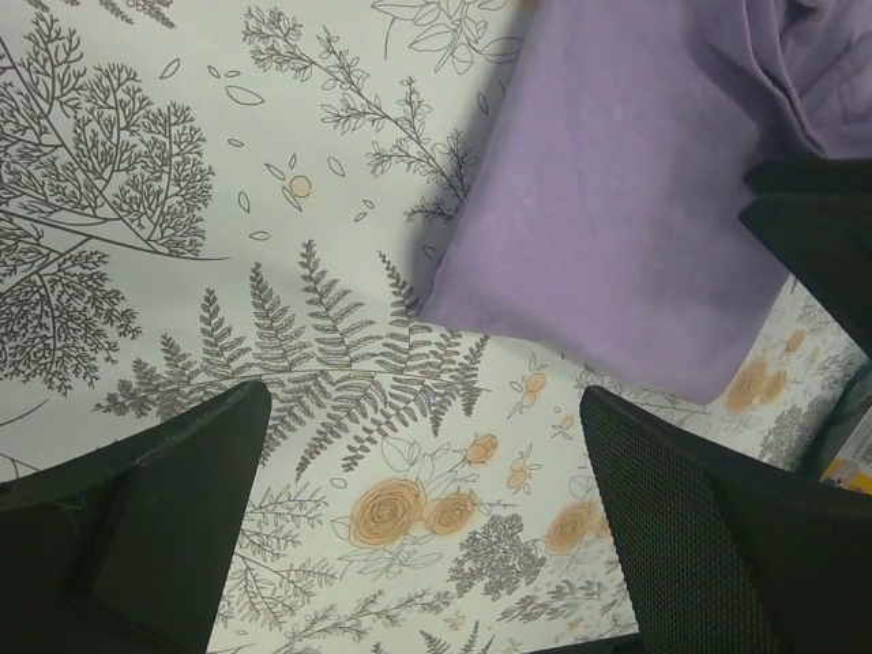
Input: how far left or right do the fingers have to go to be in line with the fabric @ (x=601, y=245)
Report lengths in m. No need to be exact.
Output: right: 0.08
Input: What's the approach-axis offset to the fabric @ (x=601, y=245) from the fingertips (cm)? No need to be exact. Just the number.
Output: 10
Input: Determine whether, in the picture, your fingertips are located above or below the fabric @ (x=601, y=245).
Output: below
